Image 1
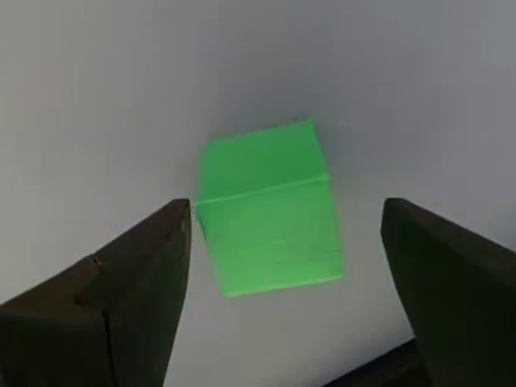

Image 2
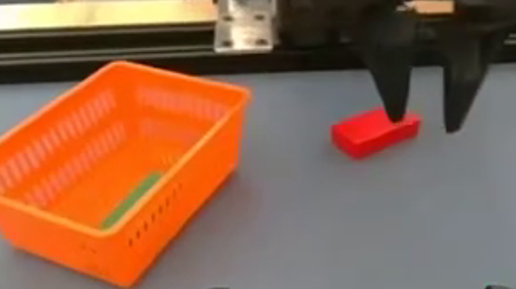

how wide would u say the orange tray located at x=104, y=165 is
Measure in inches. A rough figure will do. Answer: 6 in
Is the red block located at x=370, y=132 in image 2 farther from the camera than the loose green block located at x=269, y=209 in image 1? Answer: yep
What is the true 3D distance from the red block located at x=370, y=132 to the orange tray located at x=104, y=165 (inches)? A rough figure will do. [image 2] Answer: 7 in
